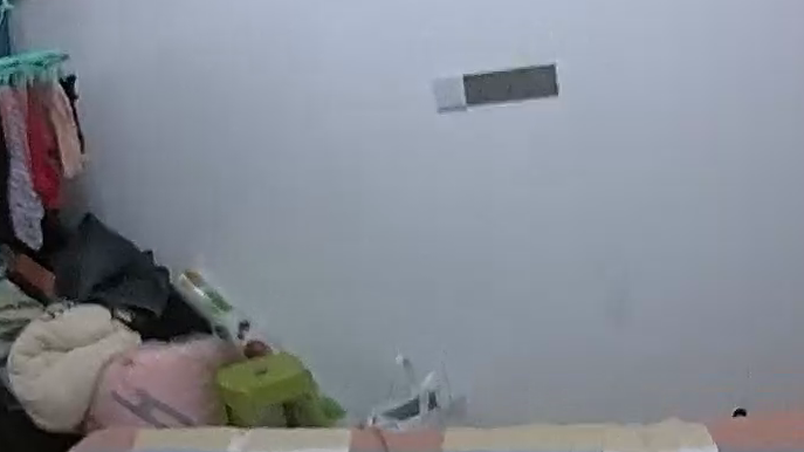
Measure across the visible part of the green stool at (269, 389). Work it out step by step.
Actual size ≈ 29.4 cm
Opposite edges: (215, 389), (321, 389)
Apparent size = 321 − 215 = 106 px
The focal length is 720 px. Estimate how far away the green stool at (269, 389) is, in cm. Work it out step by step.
Depth = focal length × actual size ÷ apparent size = 720 × 29.4 ÷ 106 = 199.7 cm
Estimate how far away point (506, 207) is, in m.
1.881
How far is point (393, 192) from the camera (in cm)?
196.5
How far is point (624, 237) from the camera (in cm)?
180.1
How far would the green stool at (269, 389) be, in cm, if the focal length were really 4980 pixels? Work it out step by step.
Depth = focal length × actual size ÷ apparent size = 4980 × 29.4 ÷ 106 = 1381.2 cm
